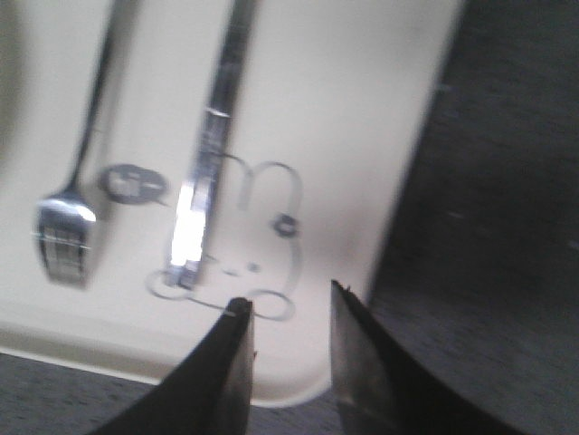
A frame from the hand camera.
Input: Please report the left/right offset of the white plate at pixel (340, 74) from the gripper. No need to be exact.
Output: Right: 0.02 m
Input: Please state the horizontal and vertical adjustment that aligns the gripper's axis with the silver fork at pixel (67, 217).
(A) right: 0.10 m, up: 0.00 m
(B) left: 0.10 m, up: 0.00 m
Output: (B)
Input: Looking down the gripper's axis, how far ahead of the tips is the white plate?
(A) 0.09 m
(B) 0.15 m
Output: (A)
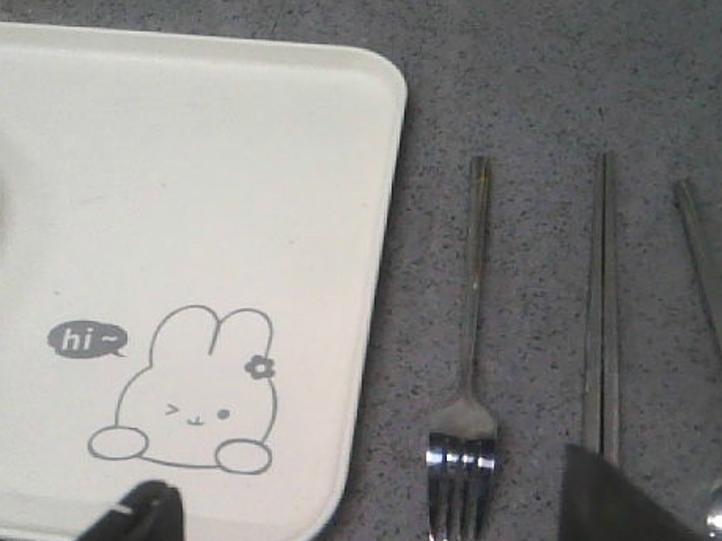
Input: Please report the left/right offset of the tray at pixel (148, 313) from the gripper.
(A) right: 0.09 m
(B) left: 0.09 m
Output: (B)
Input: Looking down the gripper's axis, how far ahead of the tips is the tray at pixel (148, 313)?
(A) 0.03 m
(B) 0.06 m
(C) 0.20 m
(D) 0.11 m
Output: (C)
